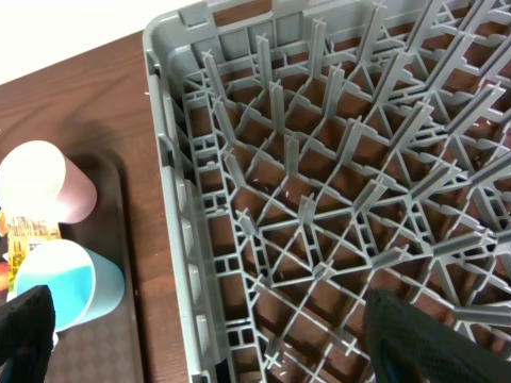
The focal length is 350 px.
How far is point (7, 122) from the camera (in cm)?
47.1
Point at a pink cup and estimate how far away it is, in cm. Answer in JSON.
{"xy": [40, 179], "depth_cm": 36.9}
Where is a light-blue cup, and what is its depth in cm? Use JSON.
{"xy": [83, 278], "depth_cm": 35.9}
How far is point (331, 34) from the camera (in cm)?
38.2
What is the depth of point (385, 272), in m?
0.31
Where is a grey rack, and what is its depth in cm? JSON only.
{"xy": [336, 182], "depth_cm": 34.3}
